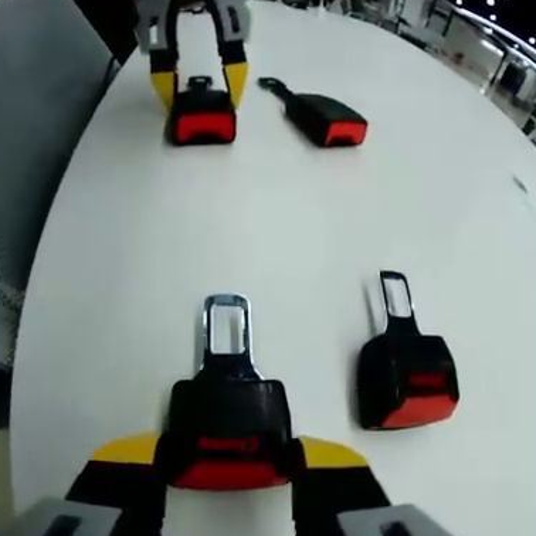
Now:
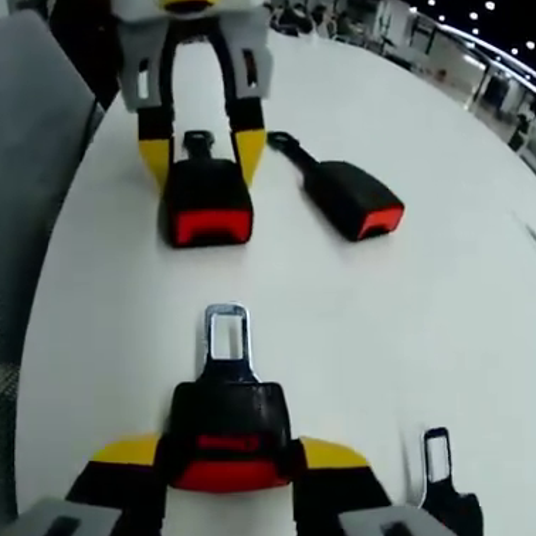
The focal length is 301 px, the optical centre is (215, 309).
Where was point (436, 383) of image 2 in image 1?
[399, 253]
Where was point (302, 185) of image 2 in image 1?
[284, 112]
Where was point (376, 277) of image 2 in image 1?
[342, 173]
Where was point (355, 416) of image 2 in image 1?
[319, 260]
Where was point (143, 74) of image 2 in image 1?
[154, 27]
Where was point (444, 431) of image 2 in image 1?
[408, 287]
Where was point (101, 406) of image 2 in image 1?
[108, 245]
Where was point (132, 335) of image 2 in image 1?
[138, 200]
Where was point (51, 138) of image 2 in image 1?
[76, 83]
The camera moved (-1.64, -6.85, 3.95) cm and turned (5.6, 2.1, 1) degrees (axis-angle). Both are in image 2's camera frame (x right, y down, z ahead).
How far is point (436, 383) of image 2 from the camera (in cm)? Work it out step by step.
Same point in image 1: (399, 253)
Lens distortion: too large to triangulate
Depth ≈ 14.4 cm
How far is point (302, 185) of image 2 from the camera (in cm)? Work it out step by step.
Same point in image 1: (284, 112)
Lens distortion: too large to triangulate
Depth ≈ 22.9 cm
